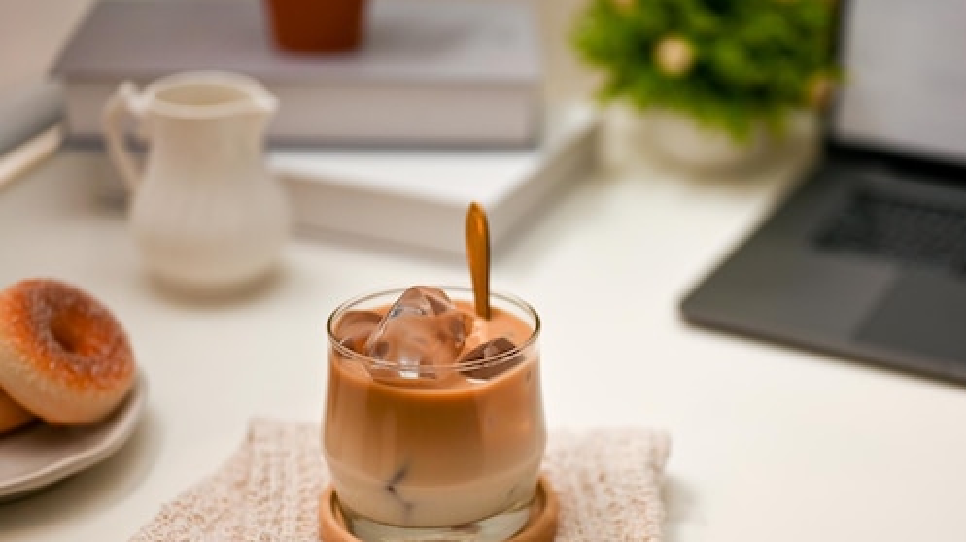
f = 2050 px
How long is the white ceramic creamer pitcher from one end to the other?
4.1 in
Quick check: width of the white ceramic creamer pitcher?
2.6 in
If I'm looking through this camera, how far away is the white plant pot?
45.5 in
